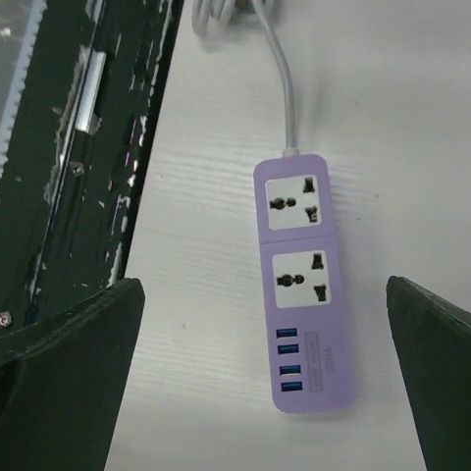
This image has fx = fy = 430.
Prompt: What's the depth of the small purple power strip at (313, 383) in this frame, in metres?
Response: 0.25 metres, roughly.

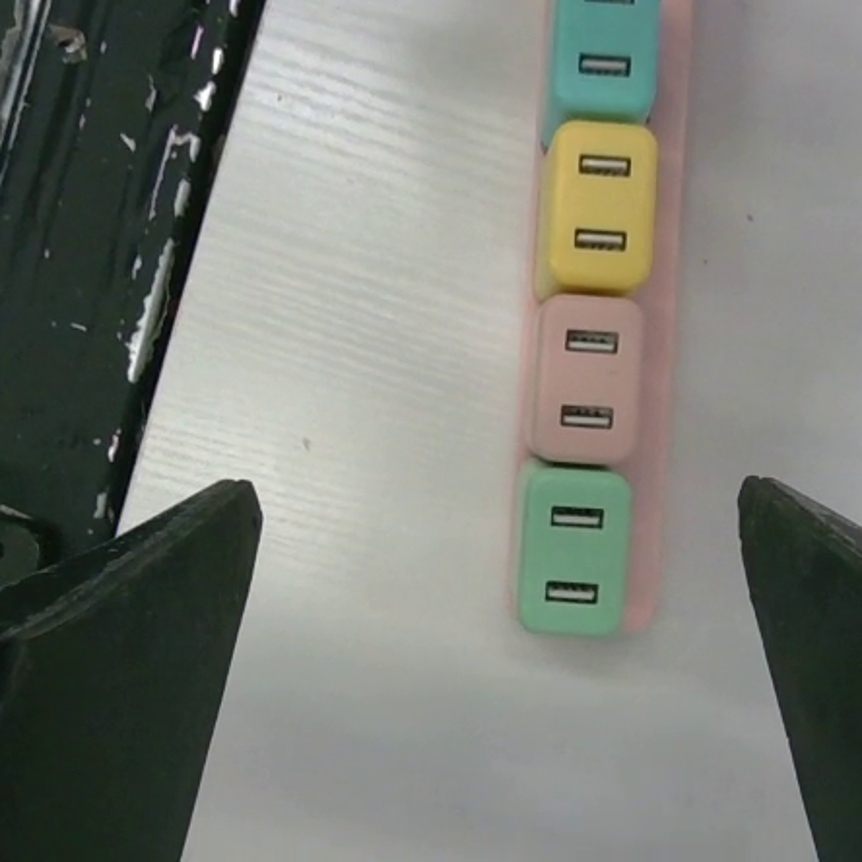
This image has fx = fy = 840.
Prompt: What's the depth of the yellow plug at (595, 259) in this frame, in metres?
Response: 0.20 metres, roughly.

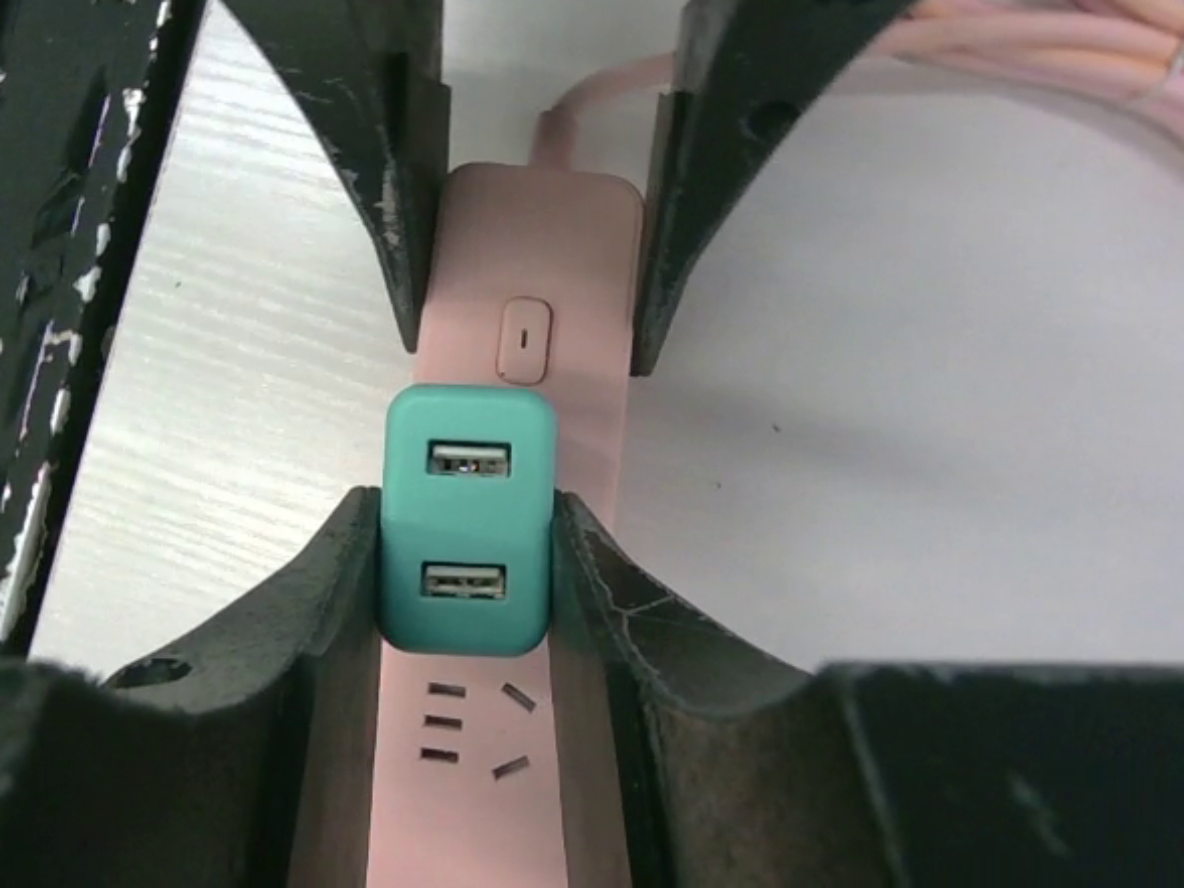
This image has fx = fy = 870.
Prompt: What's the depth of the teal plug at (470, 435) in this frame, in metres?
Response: 0.13 metres, roughly.

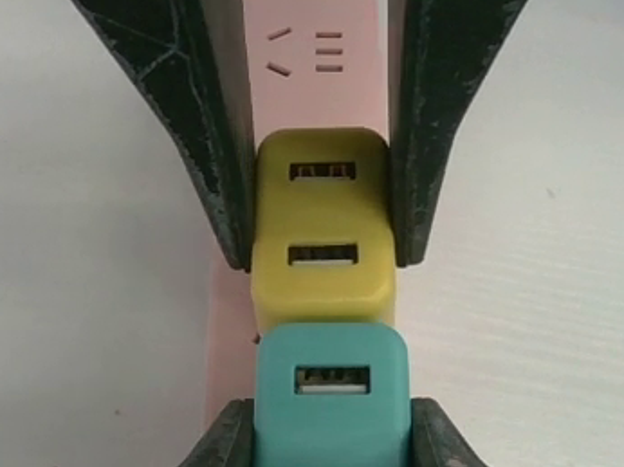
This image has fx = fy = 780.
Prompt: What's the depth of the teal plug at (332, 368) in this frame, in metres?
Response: 0.13 metres, roughly.

